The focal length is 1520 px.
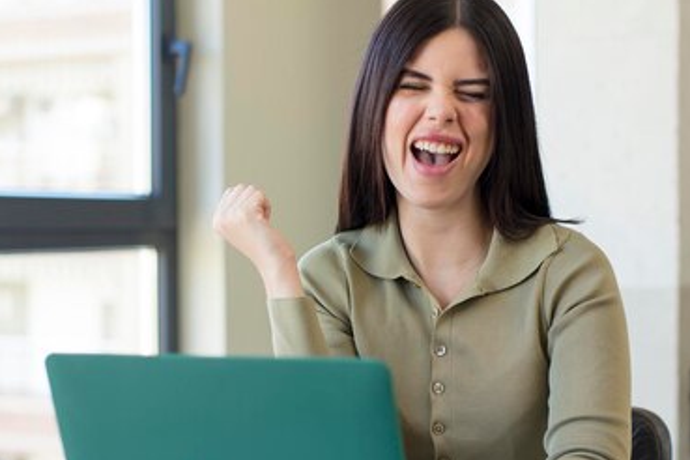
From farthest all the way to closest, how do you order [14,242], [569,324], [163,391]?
[14,242]
[569,324]
[163,391]

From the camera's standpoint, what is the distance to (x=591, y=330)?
5.20 feet

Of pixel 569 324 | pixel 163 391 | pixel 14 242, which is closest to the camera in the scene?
pixel 163 391

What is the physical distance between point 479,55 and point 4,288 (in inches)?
69.2

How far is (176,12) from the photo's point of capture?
11.9 ft

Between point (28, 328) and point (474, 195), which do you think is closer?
point (474, 195)

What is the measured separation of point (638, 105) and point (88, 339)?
1.38m

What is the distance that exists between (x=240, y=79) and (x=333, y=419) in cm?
256

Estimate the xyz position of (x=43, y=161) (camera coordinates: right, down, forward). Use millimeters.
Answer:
(-659, -149, 3321)

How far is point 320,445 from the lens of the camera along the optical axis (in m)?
1.12

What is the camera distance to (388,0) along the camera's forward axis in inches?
180

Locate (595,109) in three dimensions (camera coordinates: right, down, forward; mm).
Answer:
(587, -282, 3558)

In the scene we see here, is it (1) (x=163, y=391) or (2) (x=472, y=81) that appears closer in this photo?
(1) (x=163, y=391)

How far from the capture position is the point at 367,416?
3.61 ft

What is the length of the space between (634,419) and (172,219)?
2.03m

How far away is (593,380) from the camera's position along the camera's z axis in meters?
1.54

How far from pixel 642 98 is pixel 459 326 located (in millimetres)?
1977

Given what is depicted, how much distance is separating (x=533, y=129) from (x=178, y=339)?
6.62 ft

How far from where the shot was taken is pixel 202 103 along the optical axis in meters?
3.59

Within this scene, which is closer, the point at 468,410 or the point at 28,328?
the point at 468,410

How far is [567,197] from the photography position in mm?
3591

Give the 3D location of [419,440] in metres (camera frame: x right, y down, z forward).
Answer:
(0.08, 0.23, 1.67)

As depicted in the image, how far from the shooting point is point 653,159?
138 inches
